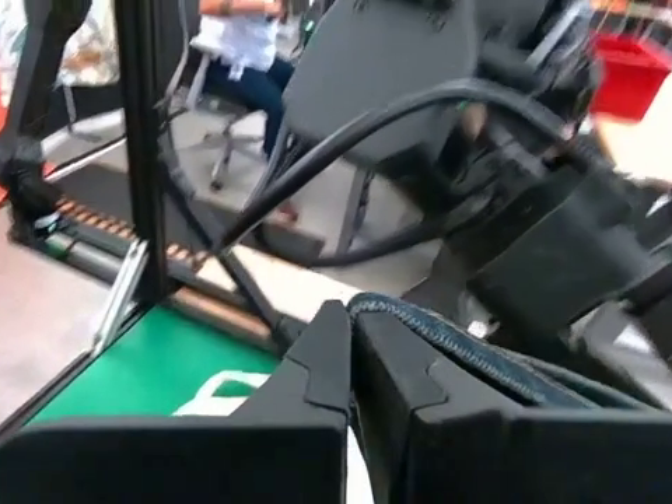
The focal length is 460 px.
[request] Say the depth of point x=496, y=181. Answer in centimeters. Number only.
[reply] 18.3
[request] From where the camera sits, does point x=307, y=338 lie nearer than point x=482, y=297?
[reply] Yes.
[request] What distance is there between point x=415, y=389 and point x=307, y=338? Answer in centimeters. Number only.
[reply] 2.4
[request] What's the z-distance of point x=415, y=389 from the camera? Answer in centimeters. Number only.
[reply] 6.5
